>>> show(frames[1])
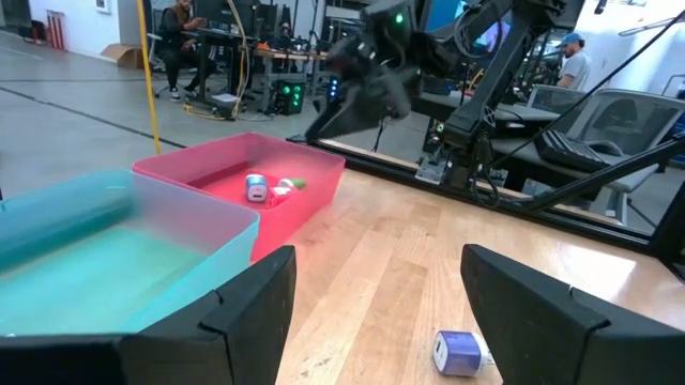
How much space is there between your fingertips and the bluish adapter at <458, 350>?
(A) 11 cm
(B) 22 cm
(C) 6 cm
(B)

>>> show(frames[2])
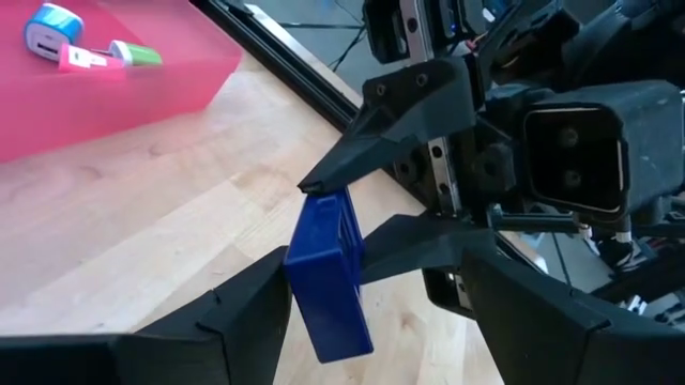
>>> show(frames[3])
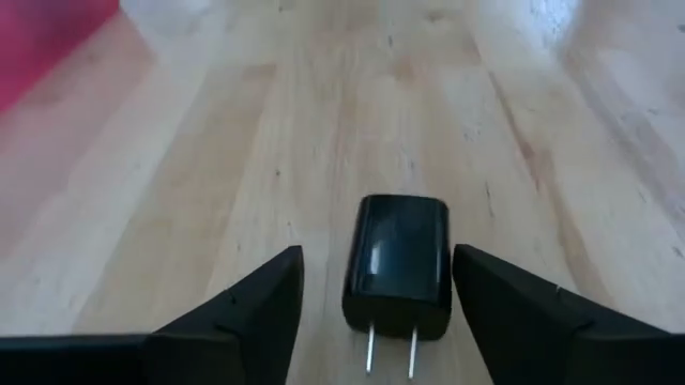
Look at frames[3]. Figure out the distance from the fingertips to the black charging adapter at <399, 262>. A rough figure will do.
1 cm

